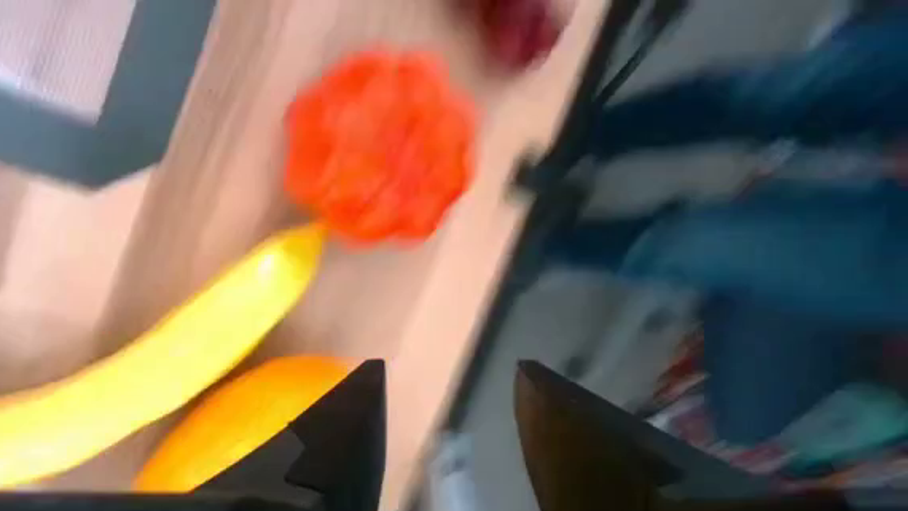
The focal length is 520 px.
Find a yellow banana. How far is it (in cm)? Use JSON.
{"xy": [96, 397], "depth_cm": 17.9}
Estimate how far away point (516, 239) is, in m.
0.30
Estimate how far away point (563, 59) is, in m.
0.28
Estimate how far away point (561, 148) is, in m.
0.30
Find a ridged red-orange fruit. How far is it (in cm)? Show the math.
Pixel: (378, 147)
Edge pixels: (377, 241), (384, 47)
Size in pixels = sqrt((384 - 377)**2 + (241 - 47)**2) = 194 px
Actual size ~ 7.3 cm
Distance = focal length * actual size / size in pixels = 520 * 7.3 / 194 = 19.6 cm
